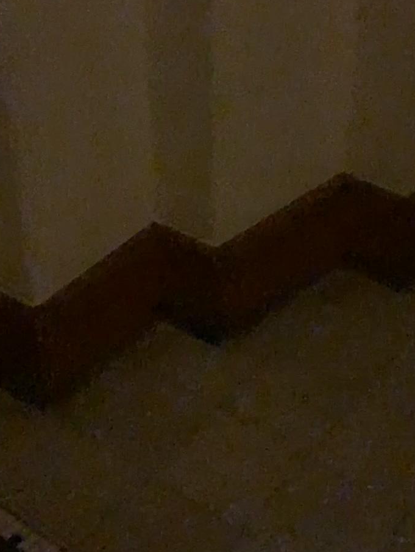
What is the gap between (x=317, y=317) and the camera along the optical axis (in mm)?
2074

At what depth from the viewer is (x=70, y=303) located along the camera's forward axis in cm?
184

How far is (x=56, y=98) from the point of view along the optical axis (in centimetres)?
160

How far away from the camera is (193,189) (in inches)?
72.9

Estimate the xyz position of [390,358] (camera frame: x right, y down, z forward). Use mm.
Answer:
(370, 165, 1971)

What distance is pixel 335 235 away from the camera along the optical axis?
85.5 inches

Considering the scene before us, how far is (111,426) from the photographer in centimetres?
183

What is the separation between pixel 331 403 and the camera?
1.88 m

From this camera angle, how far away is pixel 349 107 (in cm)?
201

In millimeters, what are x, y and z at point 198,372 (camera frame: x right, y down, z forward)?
(-18, 190, 1946)

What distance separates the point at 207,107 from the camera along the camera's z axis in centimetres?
174
